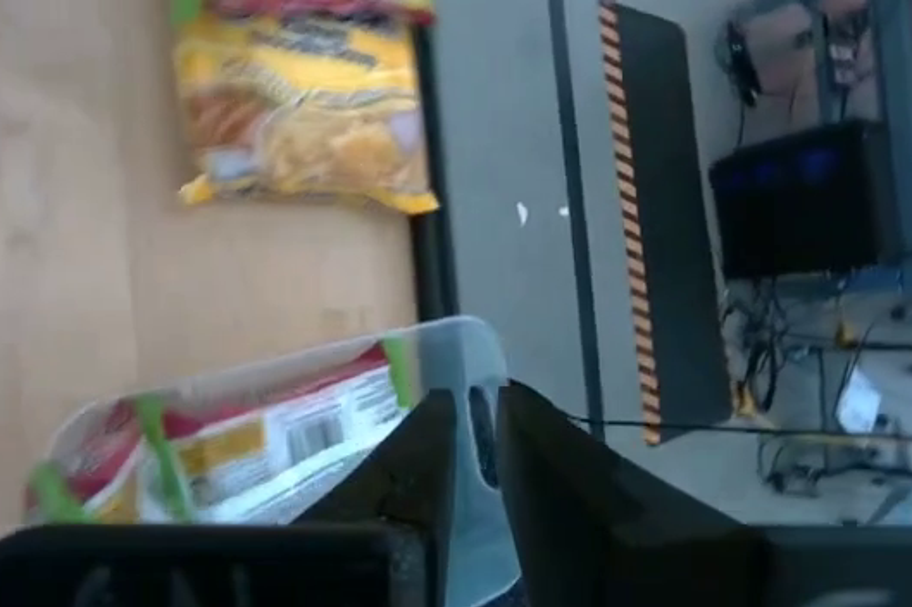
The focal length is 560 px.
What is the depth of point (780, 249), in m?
1.969
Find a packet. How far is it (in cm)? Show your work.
Pixel: (299, 87)
Endpoints: (183, 110), (421, 116)
Size in the image = sqrt((421 - 183)^2 + (116 - 110)^2) = 238 px
Actual size ≈ 12.5 cm
Distance = focal length * actual size / size in the image = 560 * 12.5 / 238 = 29.4 cm
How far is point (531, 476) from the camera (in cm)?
8.1
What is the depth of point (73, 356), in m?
0.247
